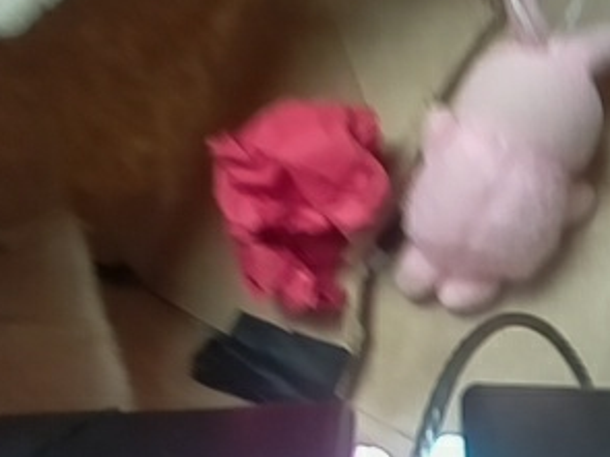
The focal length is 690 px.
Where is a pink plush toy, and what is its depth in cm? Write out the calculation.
Pixel: (495, 193)
Edges: (436, 106), (594, 147)
Span in pixels = √((594 − 436)² + (147 − 106)²) = 163 px
True span ≈ 4.3 cm
Depth = focal length × true span / span in pixels = 690 × 4.3 / 163 = 18.2 cm
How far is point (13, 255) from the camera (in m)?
0.17
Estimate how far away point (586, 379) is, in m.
0.19
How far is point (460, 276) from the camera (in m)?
0.20
